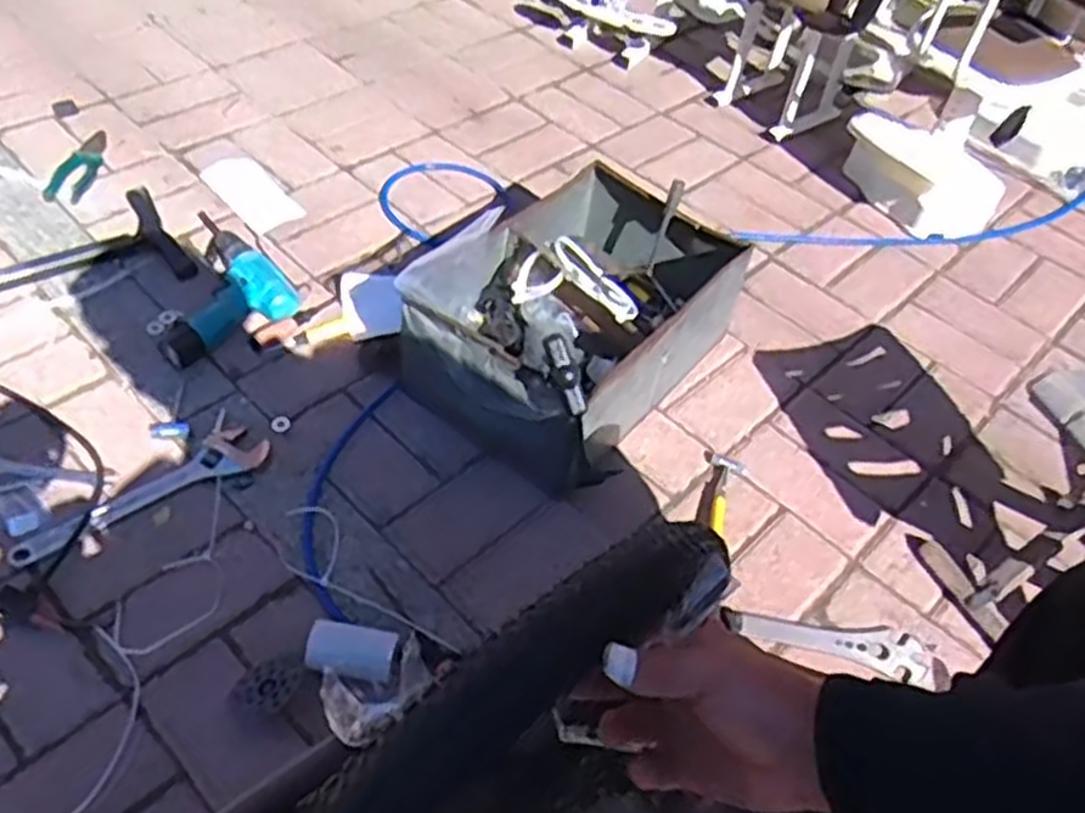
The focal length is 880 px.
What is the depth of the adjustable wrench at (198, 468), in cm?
100.5
